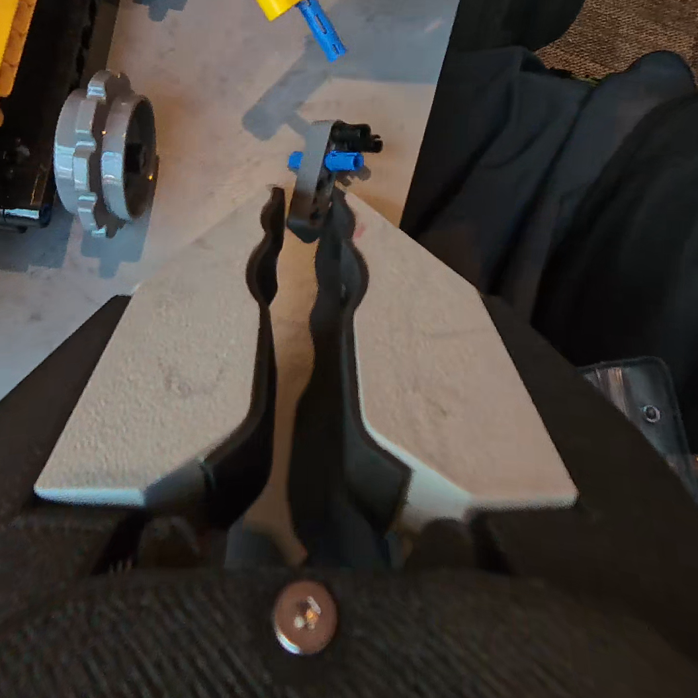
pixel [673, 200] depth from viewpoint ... 20.2 cm
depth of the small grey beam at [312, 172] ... 13.5 cm
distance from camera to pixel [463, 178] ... 26.2 cm
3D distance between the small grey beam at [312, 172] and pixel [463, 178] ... 14.9 cm
